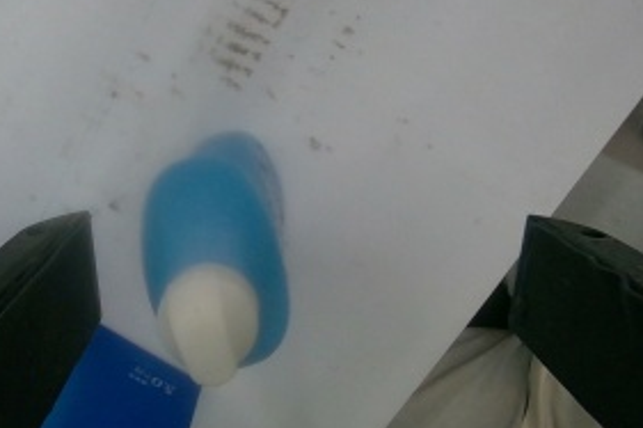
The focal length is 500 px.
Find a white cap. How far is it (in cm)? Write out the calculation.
Position in the image: (209, 305)
Opposite edges: (183, 276), (241, 361)
Size in pixels = sqrt((241 - 183)^2 + (361 - 276)^2) = 103 px
Actual size: about 3.2 cm
Distance = focal length * actual size / size in pixels = 500 * 3.2 / 103 = 15.5 cm
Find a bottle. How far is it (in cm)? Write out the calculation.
Position in the image: (211, 216)
Opposite edges: (145, 263), (280, 255)
Size in pixels = sqrt((280 - 145)^2 + (263 - 255)^2) = 135 px
Actual size: about 5.0 cm
Distance = focal length * actual size / size in pixels = 500 * 5.0 / 135 = 18.5 cm
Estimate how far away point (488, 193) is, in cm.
33.4
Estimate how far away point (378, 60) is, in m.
0.320
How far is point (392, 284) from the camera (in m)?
0.350
